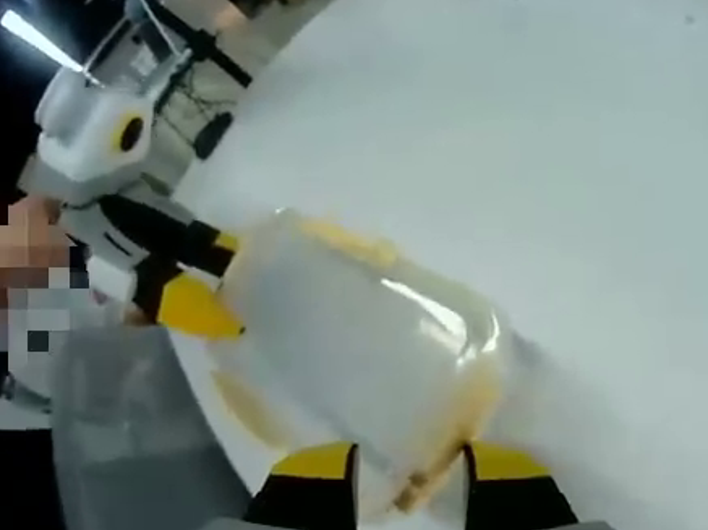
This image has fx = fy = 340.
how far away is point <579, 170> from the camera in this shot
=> 183 mm.
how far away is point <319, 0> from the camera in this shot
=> 3218 mm.
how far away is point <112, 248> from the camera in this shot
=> 151 mm.
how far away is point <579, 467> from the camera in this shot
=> 125 mm.
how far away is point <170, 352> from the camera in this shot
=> 399 mm.
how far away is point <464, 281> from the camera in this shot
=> 205 mm.
